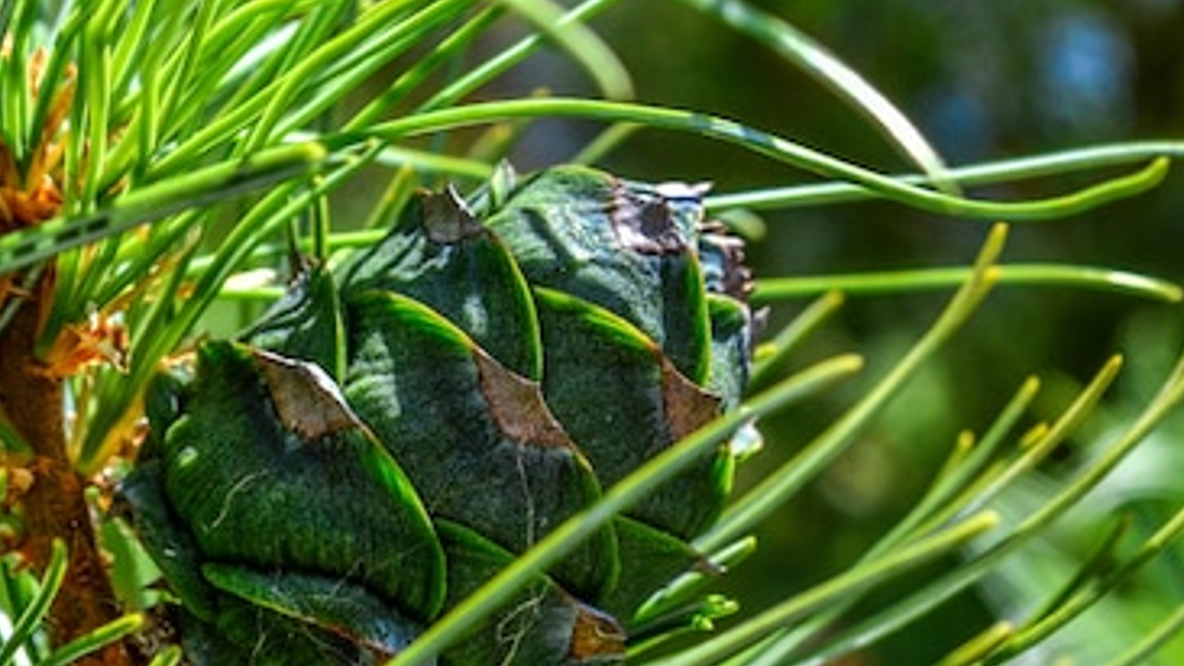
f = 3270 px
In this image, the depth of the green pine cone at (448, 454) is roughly 313 millimeters.
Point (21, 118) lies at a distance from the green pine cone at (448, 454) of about 56 millimeters.
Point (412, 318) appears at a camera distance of 314 millimeters.
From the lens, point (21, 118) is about 326 millimeters away.
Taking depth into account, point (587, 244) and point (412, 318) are 19 millimeters apart.
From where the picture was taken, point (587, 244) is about 320 millimeters away.
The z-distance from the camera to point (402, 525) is 312 millimeters.
